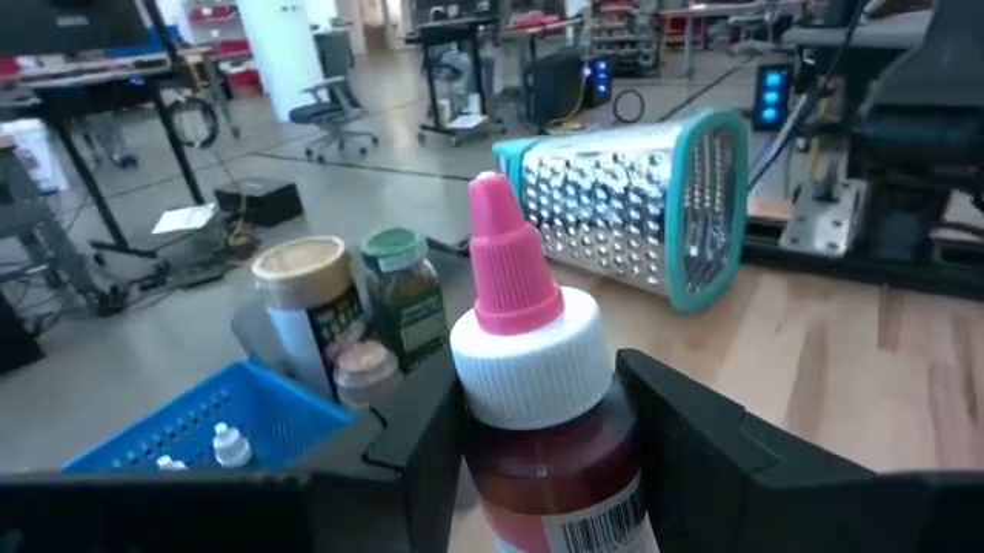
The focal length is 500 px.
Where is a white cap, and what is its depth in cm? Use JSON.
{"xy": [534, 375], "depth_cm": 7.6}
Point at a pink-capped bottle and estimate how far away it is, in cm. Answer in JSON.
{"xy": [551, 458], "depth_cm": 7.9}
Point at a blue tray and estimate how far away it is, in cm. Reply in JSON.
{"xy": [285, 420], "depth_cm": 31.0}
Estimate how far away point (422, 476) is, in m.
0.067
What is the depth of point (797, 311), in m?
0.400
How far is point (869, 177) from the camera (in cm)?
40.5
